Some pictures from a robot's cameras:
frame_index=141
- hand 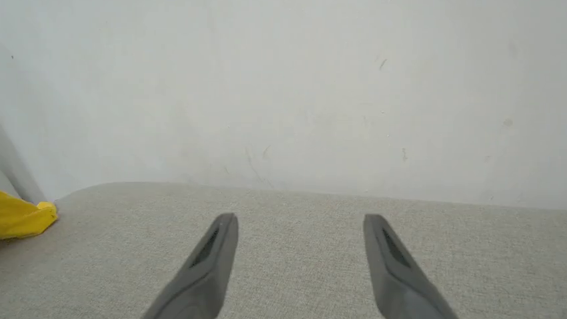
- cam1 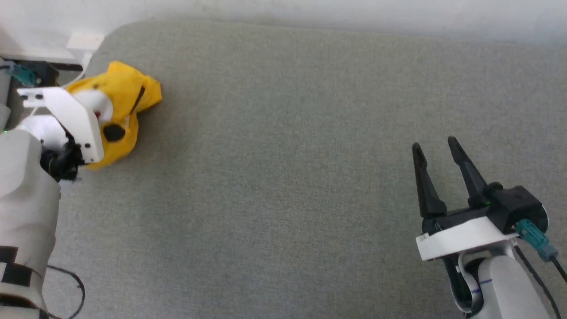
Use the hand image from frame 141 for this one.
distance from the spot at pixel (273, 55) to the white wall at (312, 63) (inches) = 2.3
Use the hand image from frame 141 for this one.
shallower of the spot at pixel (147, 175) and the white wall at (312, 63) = white wall at (312, 63)
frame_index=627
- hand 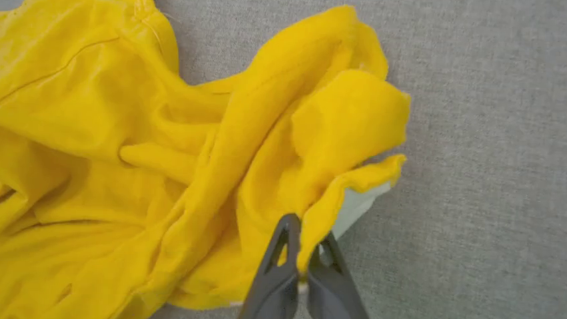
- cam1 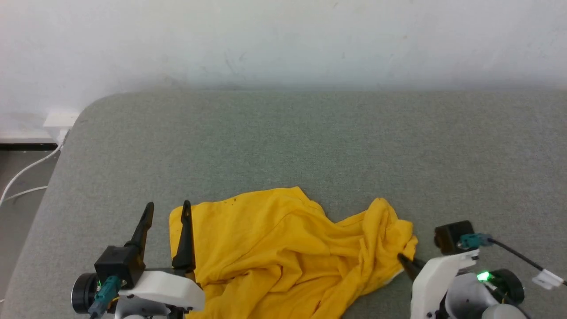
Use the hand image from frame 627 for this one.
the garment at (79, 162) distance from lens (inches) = 6.6
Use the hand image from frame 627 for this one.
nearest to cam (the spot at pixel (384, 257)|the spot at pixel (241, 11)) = spot at pixel (384, 257)
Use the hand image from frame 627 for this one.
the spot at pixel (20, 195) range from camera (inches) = 6.3
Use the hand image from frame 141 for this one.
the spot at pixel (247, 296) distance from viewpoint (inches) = 9.3
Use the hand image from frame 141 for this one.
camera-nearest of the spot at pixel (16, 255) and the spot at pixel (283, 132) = spot at pixel (16, 255)
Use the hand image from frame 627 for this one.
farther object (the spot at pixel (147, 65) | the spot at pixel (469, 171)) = spot at pixel (147, 65)
